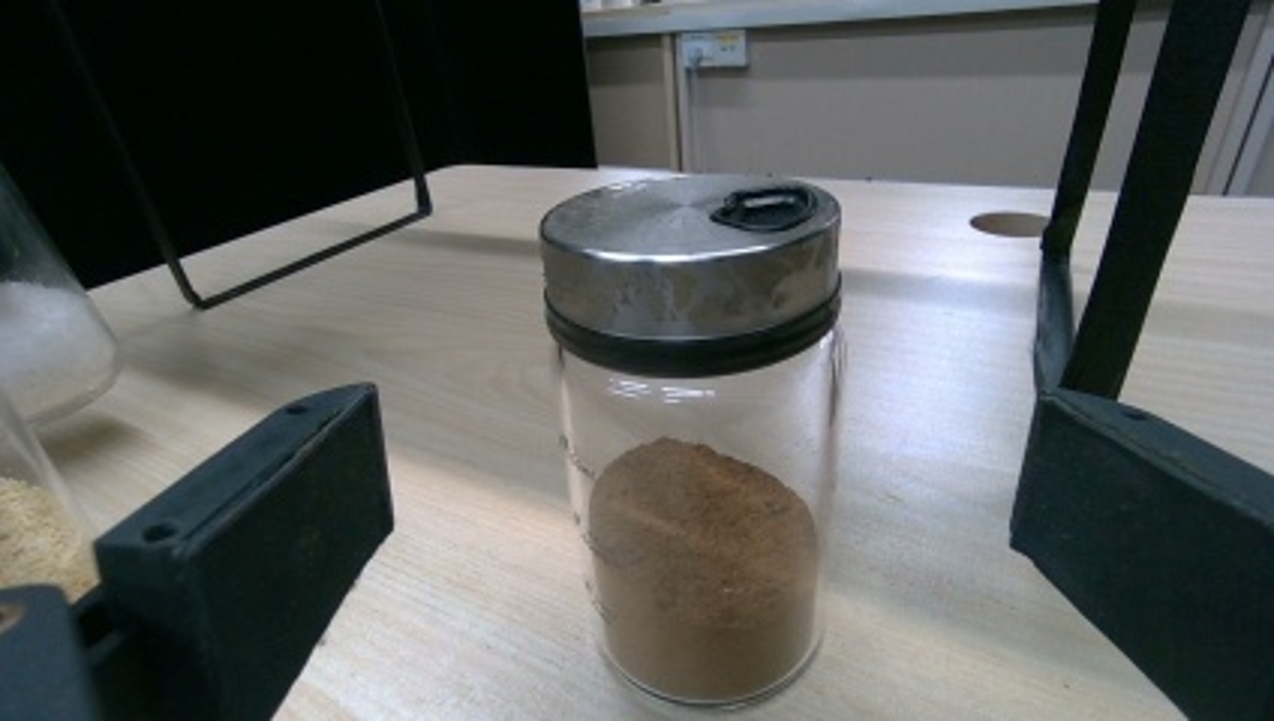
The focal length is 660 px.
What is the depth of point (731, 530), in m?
0.12
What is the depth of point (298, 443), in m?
0.07
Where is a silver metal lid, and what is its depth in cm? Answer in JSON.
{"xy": [686, 259], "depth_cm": 10.0}
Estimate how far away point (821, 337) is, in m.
0.12
